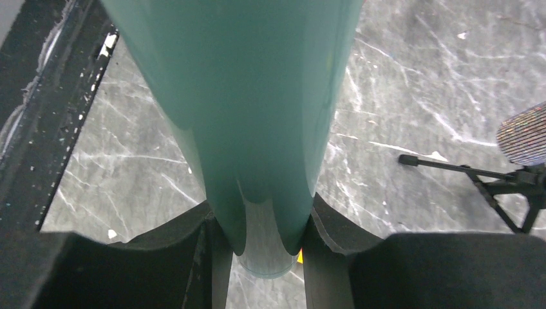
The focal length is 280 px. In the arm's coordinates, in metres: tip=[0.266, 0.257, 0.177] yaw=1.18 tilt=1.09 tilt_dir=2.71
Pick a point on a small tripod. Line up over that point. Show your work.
Small tripod: pixel (522, 181)
Where the gripper would land: (267, 188)
Offset right in the picture ≈ 0.241 m
Offset up in the picture ≈ 0.015 m
Picture right, in the arm's axes = (cos(yaw), sin(yaw)) = (cos(1.18), sin(1.18)) = (0.381, 0.925)
Picture up, in the arm's axes = (-sin(yaw), cos(yaw)) = (-0.925, 0.381)
Move = offset right × picture right + offset up × picture up = 0.241 × (0.381, 0.925) + 0.015 × (-0.925, 0.381) = (0.078, 0.229) m
Goal = tip + move = (0.266, 0.257) + (0.078, 0.229) = (0.344, 0.486) m
Distance to move = √(0.078² + 0.229²) = 0.242 m
Already lined up (within 0.02 m)? 0.242 ≥ 0.02, so no
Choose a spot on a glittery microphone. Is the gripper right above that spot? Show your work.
Glittery microphone: pixel (522, 131)
Where the gripper would land: (267, 188)
Offset right in the picture ≈ 0.177 m
Offset up in the picture ≈ 0.042 m
Picture right, in the arm's axes = (cos(yaw), sin(yaw)) = (cos(1.18), sin(1.18)) = (0.381, 0.925)
Picture up, in the arm's axes = (-sin(yaw), cos(yaw)) = (-0.925, 0.381)
Move = offset right × picture right + offset up × picture up = 0.177 × (0.381, 0.925) + 0.042 × (-0.925, 0.381) = (0.029, 0.180) m
Goal = tip + move = (0.266, 0.257) + (0.029, 0.180) = (0.295, 0.437) m
Distance to move = √(0.029² + 0.180²) = 0.182 m
Lined up (within 0.02 m)? 0.182 ≥ 0.02, so no
